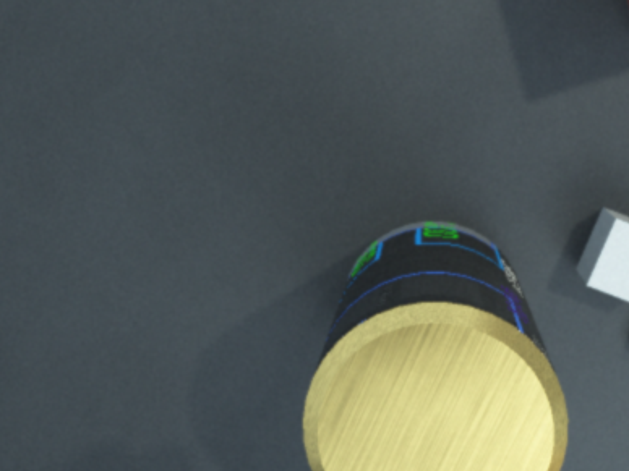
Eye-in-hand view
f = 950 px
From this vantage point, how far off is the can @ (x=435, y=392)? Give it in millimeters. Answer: 229 mm
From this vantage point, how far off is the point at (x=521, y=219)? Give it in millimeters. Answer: 340 mm
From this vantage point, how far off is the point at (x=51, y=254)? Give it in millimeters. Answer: 363 mm
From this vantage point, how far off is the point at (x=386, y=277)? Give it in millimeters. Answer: 268 mm
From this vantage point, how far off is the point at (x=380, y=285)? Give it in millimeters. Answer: 261 mm
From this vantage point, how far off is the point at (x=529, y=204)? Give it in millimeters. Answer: 339 mm
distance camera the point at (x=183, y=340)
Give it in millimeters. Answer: 363 mm
